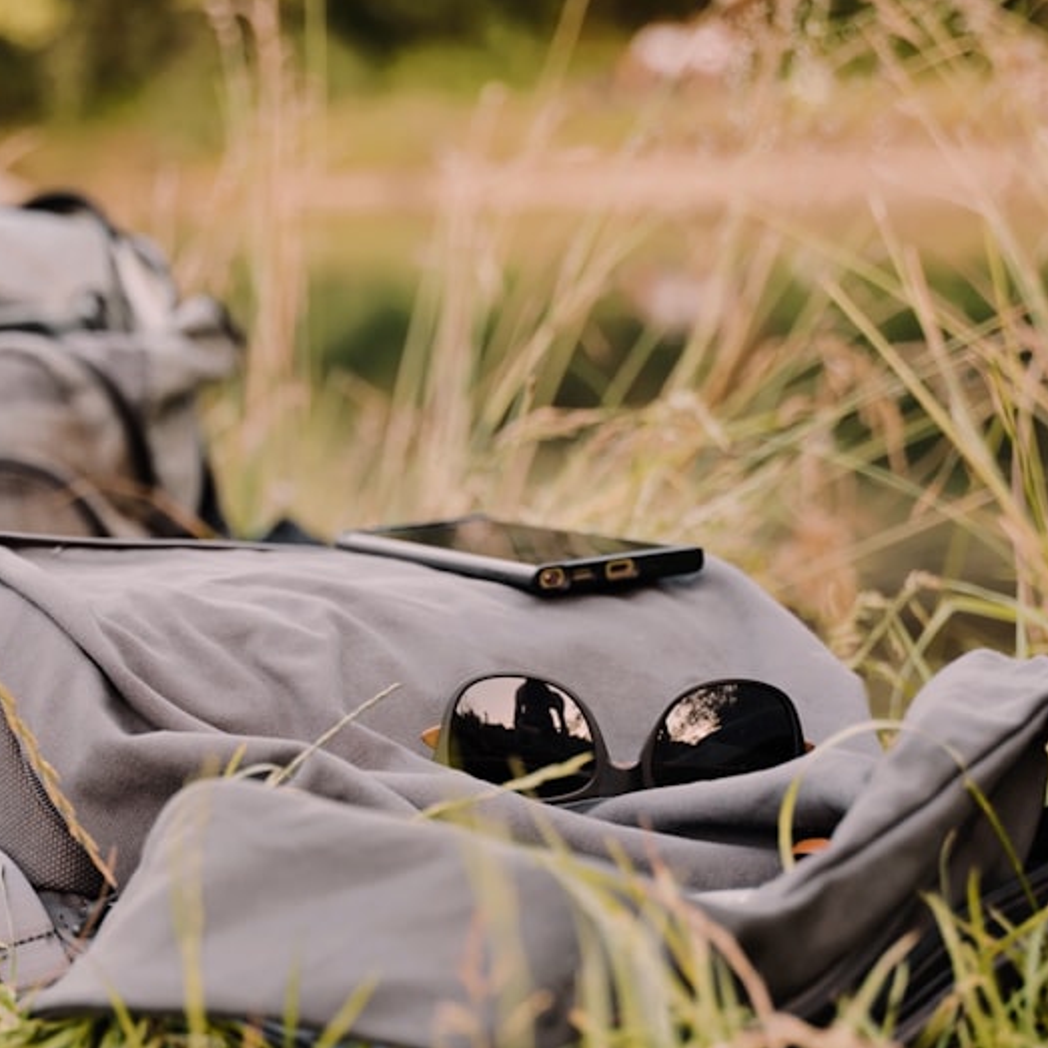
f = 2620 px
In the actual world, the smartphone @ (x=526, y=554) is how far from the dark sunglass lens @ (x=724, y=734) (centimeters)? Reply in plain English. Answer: A straight line from the smartphone @ (x=526, y=554) to the dark sunglass lens @ (x=724, y=734) would be 15.1 centimeters long.
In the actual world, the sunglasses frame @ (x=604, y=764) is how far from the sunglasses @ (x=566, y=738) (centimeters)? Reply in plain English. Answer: A straight line from the sunglasses frame @ (x=604, y=764) to the sunglasses @ (x=566, y=738) would be 1.8 centimeters long.
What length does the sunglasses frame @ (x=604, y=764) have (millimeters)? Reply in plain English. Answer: The estimated length of the sunglasses frame @ (x=604, y=764) is 133 millimeters.
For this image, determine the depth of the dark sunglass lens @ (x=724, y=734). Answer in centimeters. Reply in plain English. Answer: In this image, the depth of the dark sunglass lens @ (x=724, y=734) is roughly 96.7 centimeters.
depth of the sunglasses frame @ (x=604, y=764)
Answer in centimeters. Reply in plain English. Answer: The distance from the camera to the sunglasses frame @ (x=604, y=764) is 95.1 centimeters.
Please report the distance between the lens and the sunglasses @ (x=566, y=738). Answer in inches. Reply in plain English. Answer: The sunglasses @ (x=566, y=738) sits 37.3 inches from the camera.
